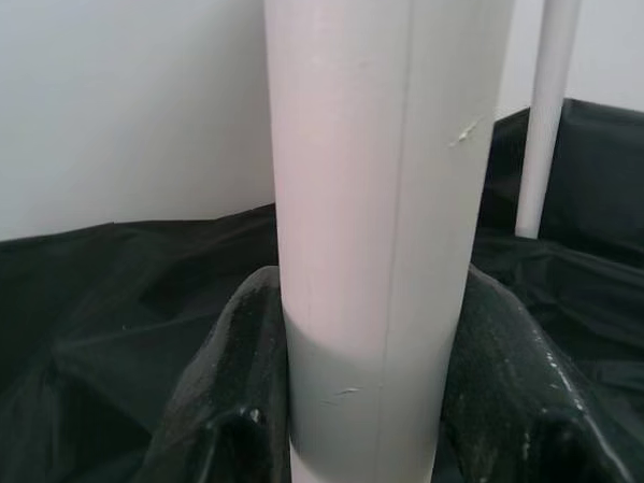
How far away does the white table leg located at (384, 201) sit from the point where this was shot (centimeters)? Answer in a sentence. It's roughly 5.8 cm from the lens.
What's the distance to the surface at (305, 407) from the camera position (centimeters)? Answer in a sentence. Its depth is about 7.4 cm.
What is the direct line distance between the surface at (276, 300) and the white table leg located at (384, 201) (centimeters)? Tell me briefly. Around 2.7 cm, point to point.
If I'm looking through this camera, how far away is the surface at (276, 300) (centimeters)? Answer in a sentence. The depth is 7.4 cm.
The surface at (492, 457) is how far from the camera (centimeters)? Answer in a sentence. I'd say 6.1 cm.
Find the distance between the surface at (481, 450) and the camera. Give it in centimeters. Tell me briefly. About 6.3 cm.
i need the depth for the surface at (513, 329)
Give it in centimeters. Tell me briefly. Depth: 6.5 cm.
